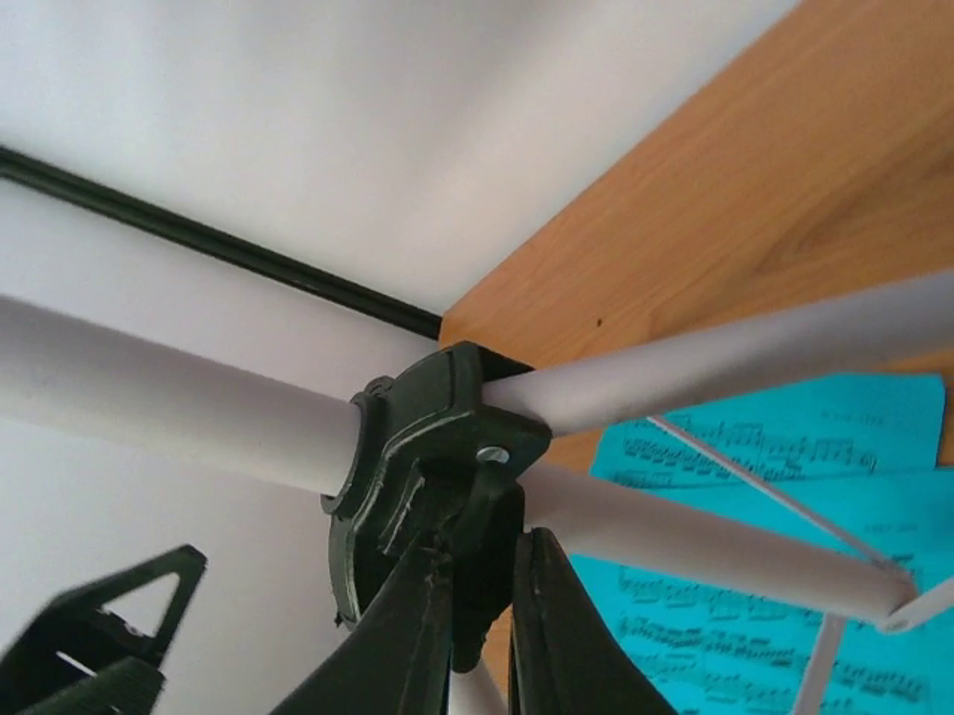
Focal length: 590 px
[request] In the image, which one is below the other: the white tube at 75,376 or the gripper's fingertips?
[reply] The gripper's fingertips.
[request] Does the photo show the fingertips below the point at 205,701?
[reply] No.
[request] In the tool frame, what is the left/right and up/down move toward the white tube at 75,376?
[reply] 7.0 cm to the left and 2.4 cm up.
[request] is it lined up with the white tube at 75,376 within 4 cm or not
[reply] No.
